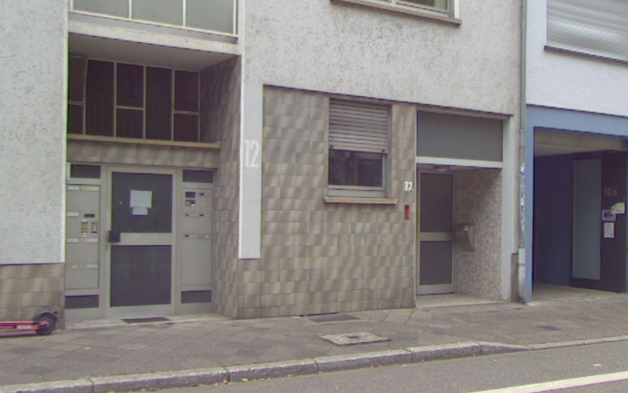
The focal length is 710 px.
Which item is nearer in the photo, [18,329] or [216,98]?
[18,329]

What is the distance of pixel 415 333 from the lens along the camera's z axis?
872 cm

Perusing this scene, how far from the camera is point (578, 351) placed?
8369mm

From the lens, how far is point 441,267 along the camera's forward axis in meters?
13.4

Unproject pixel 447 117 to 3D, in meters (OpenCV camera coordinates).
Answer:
(2.21, -1.25, 11.82)

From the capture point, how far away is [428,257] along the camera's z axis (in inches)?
523

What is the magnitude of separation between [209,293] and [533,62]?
7.00m

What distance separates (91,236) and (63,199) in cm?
59

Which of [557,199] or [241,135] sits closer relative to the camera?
[241,135]

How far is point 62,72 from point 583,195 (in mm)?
11274

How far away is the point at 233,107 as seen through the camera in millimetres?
9742

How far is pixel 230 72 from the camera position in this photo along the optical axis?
31.8ft

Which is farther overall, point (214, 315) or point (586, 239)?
point (586, 239)

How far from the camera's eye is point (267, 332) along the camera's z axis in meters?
8.43

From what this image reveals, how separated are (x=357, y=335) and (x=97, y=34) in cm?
484

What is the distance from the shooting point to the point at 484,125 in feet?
41.0

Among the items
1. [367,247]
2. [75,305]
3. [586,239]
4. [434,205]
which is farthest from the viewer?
[586,239]

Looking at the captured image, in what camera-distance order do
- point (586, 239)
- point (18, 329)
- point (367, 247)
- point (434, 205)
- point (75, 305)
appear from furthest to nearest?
point (586, 239)
point (434, 205)
point (367, 247)
point (75, 305)
point (18, 329)

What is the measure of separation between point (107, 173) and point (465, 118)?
613 centimetres

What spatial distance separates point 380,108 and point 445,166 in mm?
2766

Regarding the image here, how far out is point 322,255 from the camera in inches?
408

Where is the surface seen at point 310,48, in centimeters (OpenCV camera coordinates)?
(-5, -205, 1024)

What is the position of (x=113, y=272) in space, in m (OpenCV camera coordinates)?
(-3.14, 1.14, 10.96)
